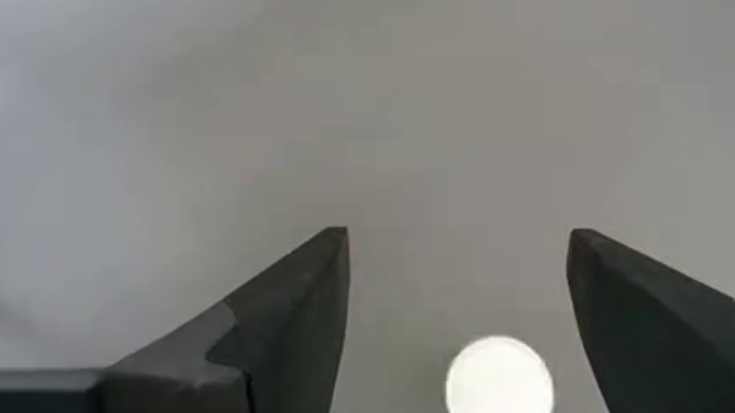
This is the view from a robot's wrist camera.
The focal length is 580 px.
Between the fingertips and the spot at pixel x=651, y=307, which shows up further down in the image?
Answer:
the spot at pixel x=651, y=307
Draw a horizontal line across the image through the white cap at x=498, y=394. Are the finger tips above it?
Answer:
yes
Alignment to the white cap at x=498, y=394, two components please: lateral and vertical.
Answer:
right: 1.2 cm and down: 4.8 cm
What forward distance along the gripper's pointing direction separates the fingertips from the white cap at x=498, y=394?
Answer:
approximately 1.5 cm
